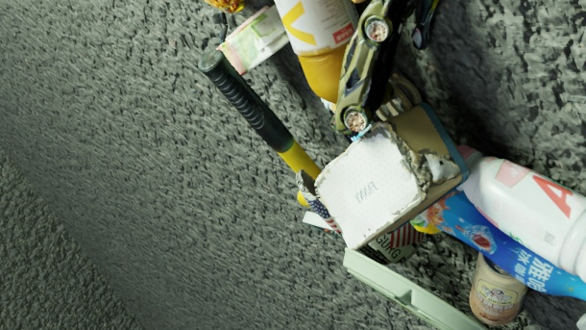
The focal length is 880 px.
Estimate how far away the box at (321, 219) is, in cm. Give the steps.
Opposite edges: (296, 193), (413, 252)
Real size ≈ 15.2 cm
Size in pixels = √((413 − 296)² + (252 − 193)²) = 131 px
Distance from the camera = focal length × real size ÷ size in pixels = 880 × 15.2 ÷ 131 = 102.1 cm
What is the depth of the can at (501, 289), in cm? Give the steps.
Opposite edges: (471, 280), (519, 313)
Real size ≈ 6.0 cm
Size in pixels = √((519 − 471)² + (313 − 280)²) = 58 px
Distance from the camera = focal length × real size ÷ size in pixels = 880 × 6.0 ÷ 58 = 91.0 cm
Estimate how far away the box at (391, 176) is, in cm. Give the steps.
Opposite edges: (327, 209), (450, 138)
Real size ≈ 13.6 cm
Size in pixels = √((450 − 327)² + (209 − 138)²) = 142 px
Distance from the camera = focal length × real size ÷ size in pixels = 880 × 13.6 ÷ 142 = 84.3 cm
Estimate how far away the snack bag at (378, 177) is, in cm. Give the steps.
Opposite edges: (329, 212), (411, 162)
Real size ≈ 10.3 cm
Size in pixels = √((411 − 329)² + (212 − 162)²) = 96 px
Distance from the camera = focal length × real size ÷ size in pixels = 880 × 10.3 ÷ 96 = 94.4 cm
